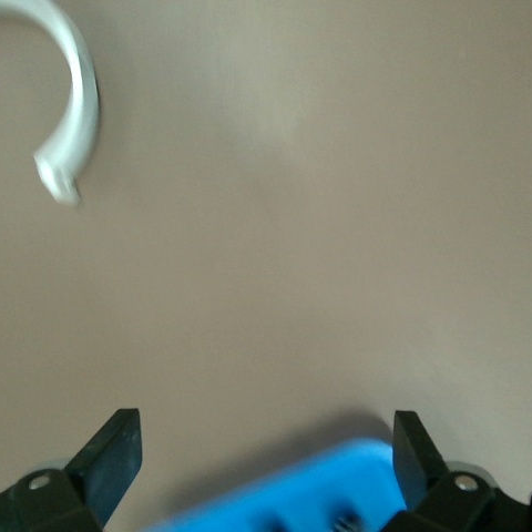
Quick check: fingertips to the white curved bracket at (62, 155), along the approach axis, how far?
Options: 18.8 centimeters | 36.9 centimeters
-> 18.8 centimeters
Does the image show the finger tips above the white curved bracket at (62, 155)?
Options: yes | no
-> no
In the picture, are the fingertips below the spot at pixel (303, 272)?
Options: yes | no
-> yes
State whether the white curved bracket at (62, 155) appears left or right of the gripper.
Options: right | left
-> left
